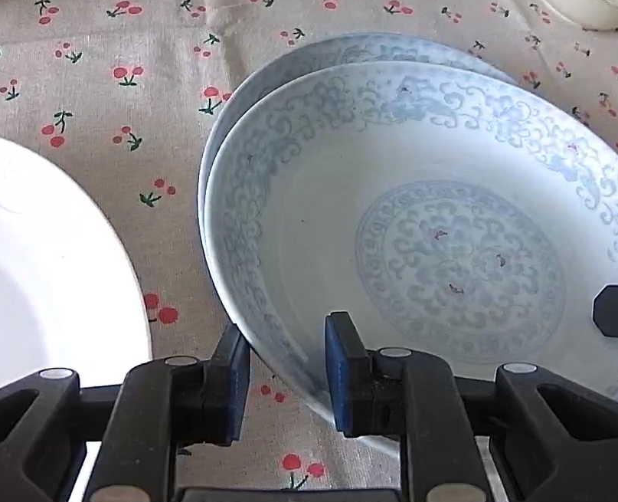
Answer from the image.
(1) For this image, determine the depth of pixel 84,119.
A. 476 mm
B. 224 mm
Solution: B
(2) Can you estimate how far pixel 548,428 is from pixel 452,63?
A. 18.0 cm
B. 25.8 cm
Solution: A
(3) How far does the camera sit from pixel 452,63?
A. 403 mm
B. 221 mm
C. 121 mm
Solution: B
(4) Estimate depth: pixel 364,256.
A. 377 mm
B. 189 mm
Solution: B
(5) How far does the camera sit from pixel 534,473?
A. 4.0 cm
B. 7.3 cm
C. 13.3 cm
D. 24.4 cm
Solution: B
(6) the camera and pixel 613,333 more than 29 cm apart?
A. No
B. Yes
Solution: A
